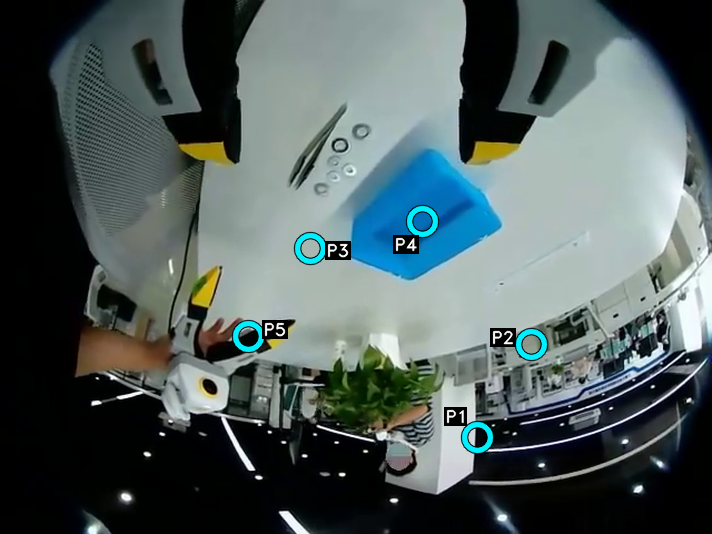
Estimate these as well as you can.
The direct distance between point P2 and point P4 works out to 101.0 in.
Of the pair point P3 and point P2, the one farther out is point P2.
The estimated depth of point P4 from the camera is 12.4 in.
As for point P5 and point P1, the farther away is point P1.
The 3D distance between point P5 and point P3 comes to 7.0 in.
